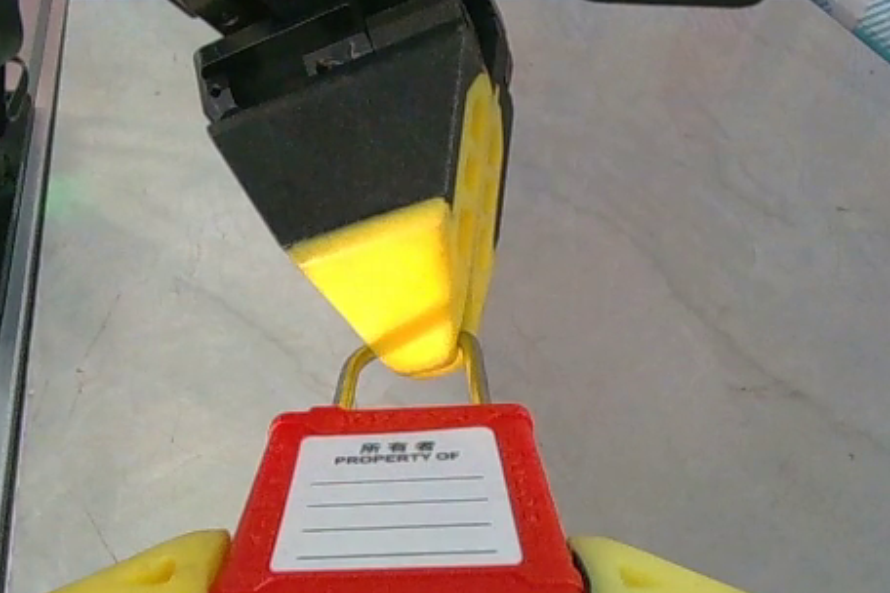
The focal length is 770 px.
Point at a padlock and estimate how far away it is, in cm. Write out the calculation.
Position in the image: (401, 556)
Opposite edges: (231, 550), (567, 545)
Size in the image = √((567 - 231)² + (550 - 545)²) = 336 px
Actual size ≈ 3.6 cm
Distance from the camera = focal length × actual size / size in the image = 770 × 3.6 / 336 = 8.2 cm
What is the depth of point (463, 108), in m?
0.152
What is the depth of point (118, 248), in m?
0.423
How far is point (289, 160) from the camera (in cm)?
15.9
